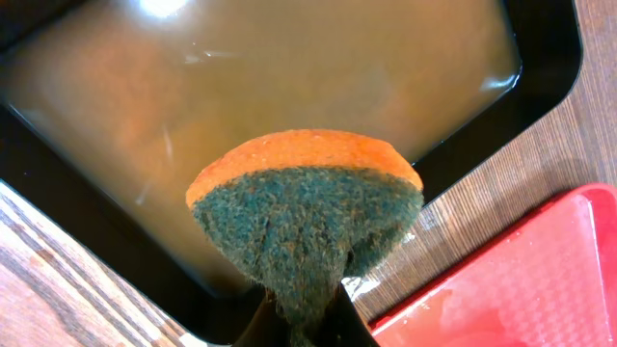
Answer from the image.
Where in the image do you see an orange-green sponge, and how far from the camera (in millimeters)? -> (308, 208), 68 millimeters
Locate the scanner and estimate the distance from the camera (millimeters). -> I can't tell, because I don't see any scanner.
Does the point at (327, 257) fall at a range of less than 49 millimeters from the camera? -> no
